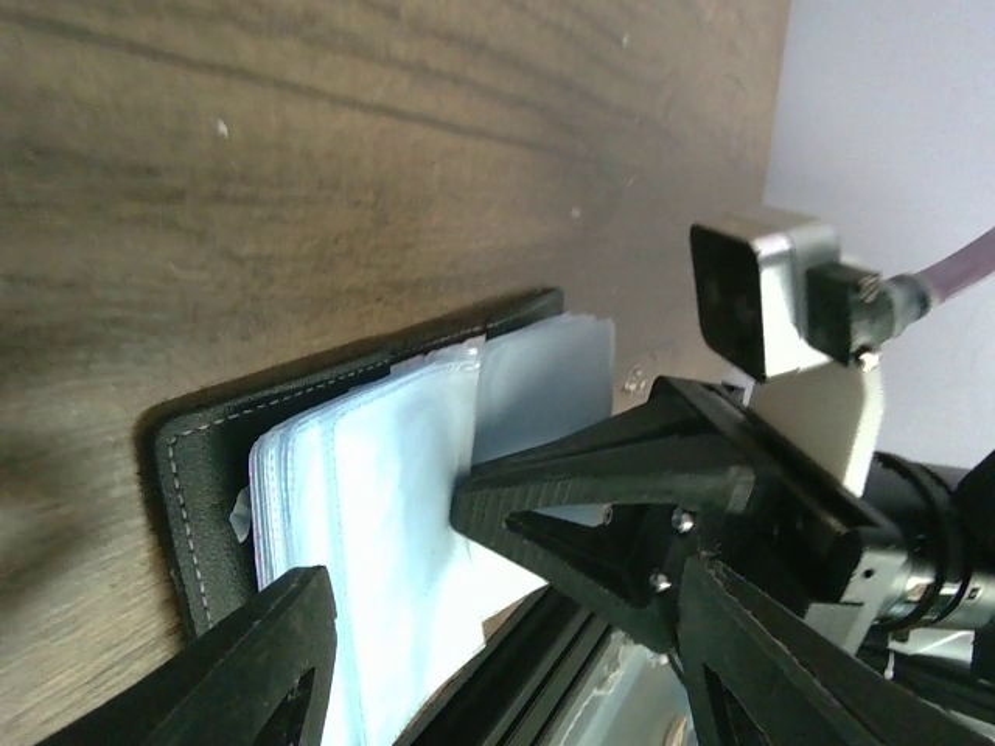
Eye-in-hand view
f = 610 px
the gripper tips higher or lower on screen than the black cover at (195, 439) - lower
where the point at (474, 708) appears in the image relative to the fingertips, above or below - below
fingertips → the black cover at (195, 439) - 6.0 cm
